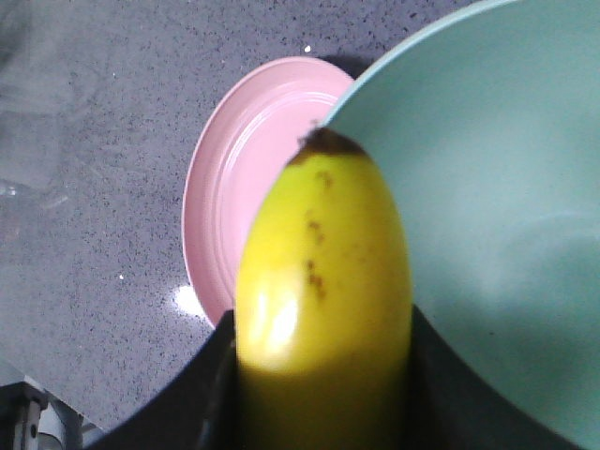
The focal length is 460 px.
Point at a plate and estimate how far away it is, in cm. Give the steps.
Location: (250, 135)
Opposite edges: (188, 274), (303, 57)
Apparent size = sqrt((303 - 188)^2 + (274 - 57)^2) = 246 px
Real size ≈ 18.7 cm
Distance from the camera = focal length * real size / apparent size = 460 * 18.7 / 246 = 35.0 cm
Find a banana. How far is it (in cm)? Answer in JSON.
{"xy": [323, 304], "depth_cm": 7.8}
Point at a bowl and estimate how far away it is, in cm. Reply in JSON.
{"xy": [475, 116], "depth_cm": 18.1}
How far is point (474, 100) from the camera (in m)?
0.175
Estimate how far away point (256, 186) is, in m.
0.351
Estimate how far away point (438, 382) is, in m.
0.078
